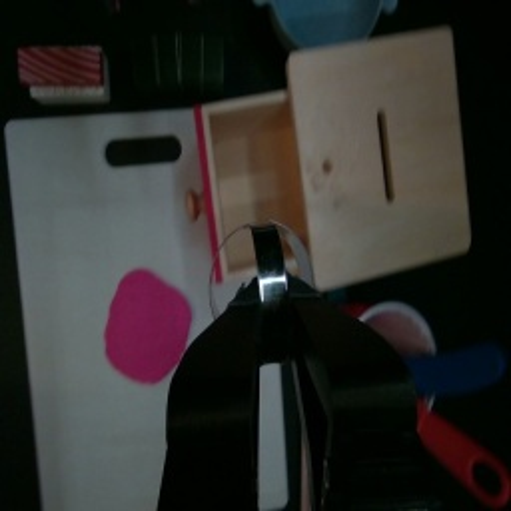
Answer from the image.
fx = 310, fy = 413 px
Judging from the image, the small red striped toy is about 0.084m long.
